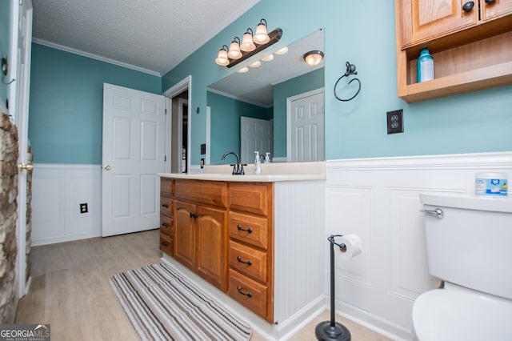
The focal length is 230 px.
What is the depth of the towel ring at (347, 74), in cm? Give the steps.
Edges: (355, 64), (336, 99)
Actual size ≈ 23.2 cm
Size in pixels = √((355 − 336)² + (99 − 64)²) = 40 px
Depth = focal length × actual size / size in pixels = 230 × 23.2 / 40 = 133.4 cm
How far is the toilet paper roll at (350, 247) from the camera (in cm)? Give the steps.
Edges: (334, 241), (361, 241)
Actual size ≈ 12.9 cm
Size in pixels = 361 − 334 = 27 px
Depth = focal length × actual size / size in pixels = 230 × 12.9 / 27 = 109.9 cm
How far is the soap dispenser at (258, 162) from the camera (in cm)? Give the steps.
Edges: (257, 151), (258, 174)
Actual size ≈ 18.9 cm
Size in pixels = √((258 − 257)² + (174 − 151)²) = 23 px
Depth = focal length × actual size / size in pixels = 230 × 18.9 / 23 = 189.0 cm
